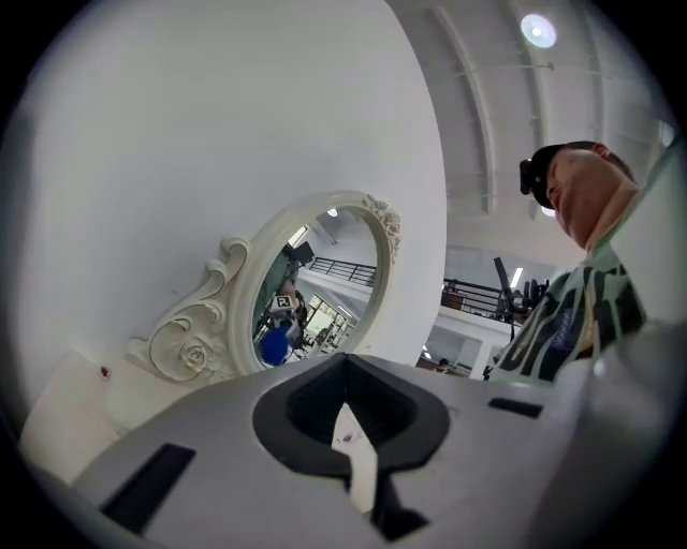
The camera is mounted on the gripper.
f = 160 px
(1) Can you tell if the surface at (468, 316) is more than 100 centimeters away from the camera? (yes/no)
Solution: Yes
